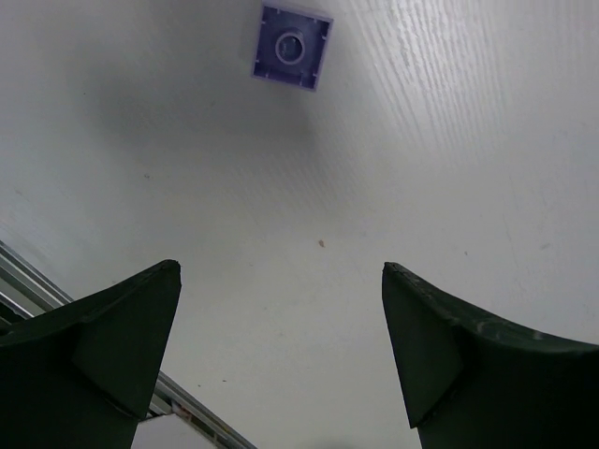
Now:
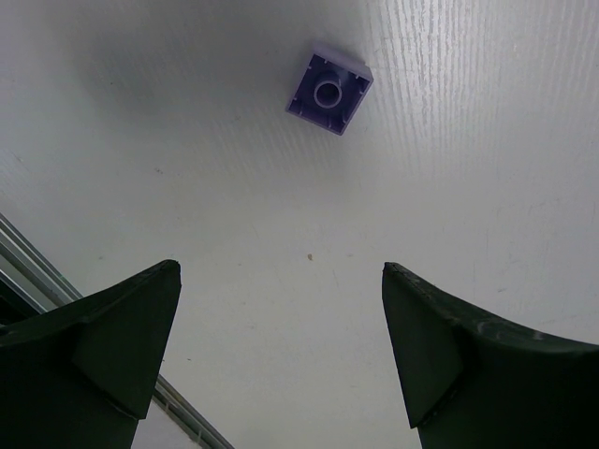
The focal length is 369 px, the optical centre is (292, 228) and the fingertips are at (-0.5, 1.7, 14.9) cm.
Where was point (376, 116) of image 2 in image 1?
[353, 69]
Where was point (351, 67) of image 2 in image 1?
[307, 12]
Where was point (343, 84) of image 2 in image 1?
[303, 35]
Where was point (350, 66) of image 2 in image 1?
[306, 11]
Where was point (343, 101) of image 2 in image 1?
[307, 53]
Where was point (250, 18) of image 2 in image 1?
out of view
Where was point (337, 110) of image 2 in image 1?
[305, 66]
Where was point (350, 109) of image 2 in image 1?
[317, 59]
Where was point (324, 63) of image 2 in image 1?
[277, 13]
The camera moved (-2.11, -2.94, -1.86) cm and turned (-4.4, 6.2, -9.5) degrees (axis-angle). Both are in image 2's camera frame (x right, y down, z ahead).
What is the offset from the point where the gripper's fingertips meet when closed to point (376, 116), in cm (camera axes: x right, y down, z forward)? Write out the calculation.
In image 1: (353, 69)
Lens distortion: small
With the camera's turn undone = (353, 69) rotated by (4.4, -6.2, 9.5) degrees = (342, 47)
Disparity in y = 47 - 116 = -69 px
Pixels from centre = 47 - 228 = -181 px
Depth = (focal length * move down - pixels from centre * move ahead) / disparity = (369 * (-2.94) - (-181) * (-1.86)) / (-69) = (-1084.86 - 336.66) / (-69) = -1421.52 / (-69) = 20.6 cm
Right of the camera = (x - centre x) * depth / focal length = (376 - 292) * 20.6 / 369 = 4.7 cm
Down from the camera = (y - centre y) * depth / focal length = (116 - 228) * 20.6 / 369 = -6.3 cm
From the fingertips = (right, down, depth) - fingertips = (4.7, -6.3, 20.6) - (-0.5, 1.7, 14.9) = (5.2, -8.0, 5.7) cm
Between the fingers? no
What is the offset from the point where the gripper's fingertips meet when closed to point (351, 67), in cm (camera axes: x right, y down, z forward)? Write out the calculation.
In image 1: (307, 12)
Lens distortion: small
With the camera's turn undone = (307, 12) rotated by (4.4, -6.2, 9.5) degrees = (306, -24)
Disparity in y = -24 - 67 = -91 px
Pixels from centre = -24 - 228 = -252 px
Depth = (focal length * move down - pixels from centre * move ahead) / disparity = (369 * (-2.94) - (-252) * (-1.86)) / (-91) = (-1084.86 - 468.72) / (-91) = -1553.58 / (-91) = 17.1 cm
Right of the camera = (x - centre x) * depth / focal length = (351 - 292) * 17.1 / 369 = 2.7 cm
Down from the camera = (y - centre y) * depth / focal length = (67 - 228) * 17.1 / 369 = -7.5 cm
From the fingertips = (right, down, depth) - fingertips = (2.7, -7.5, 17.1) - (-0.5, 1.7, 14.9) = (3.2, -9.2, 2.2) cm
Between the fingers? no
